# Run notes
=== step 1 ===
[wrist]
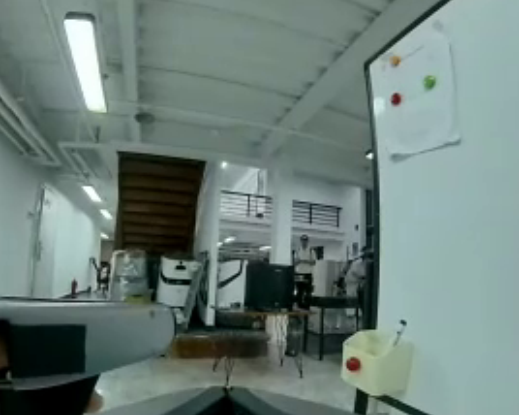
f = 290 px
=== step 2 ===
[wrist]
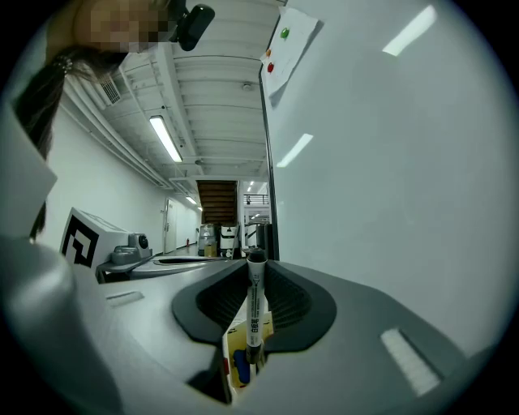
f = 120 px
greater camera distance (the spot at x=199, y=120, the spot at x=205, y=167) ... spot at x=205, y=167
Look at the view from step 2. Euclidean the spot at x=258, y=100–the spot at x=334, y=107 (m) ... 1.82
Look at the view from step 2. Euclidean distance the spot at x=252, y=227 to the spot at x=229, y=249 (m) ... 0.88
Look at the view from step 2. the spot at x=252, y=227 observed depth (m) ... 3.33
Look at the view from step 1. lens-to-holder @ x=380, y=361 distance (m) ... 0.47
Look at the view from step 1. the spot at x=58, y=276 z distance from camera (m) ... 3.69
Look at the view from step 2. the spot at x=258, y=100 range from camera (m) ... 1.34
